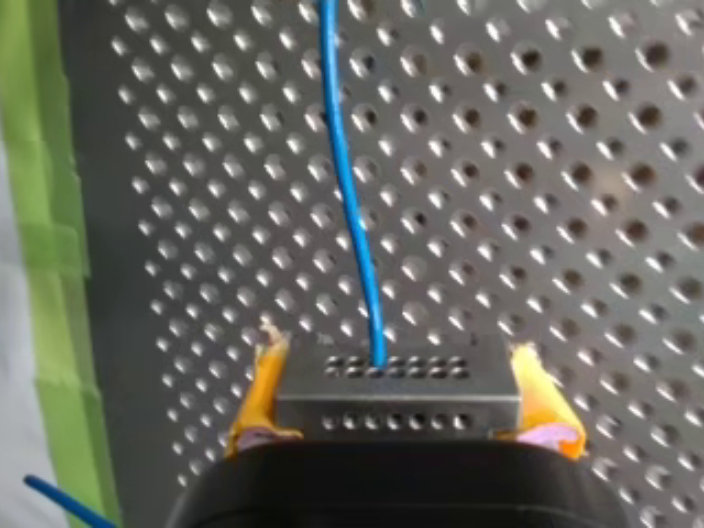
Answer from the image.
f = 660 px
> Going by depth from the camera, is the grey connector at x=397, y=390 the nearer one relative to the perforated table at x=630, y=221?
yes
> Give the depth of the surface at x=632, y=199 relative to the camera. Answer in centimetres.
Its depth is about 22.8 cm.
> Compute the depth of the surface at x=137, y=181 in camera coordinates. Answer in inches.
Close to 12.1 in.
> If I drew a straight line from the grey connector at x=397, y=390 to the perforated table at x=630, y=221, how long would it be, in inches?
I'd say 5.9 in.
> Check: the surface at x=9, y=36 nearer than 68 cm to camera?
yes
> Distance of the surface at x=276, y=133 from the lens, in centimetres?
Somewhere near 27.3 cm.
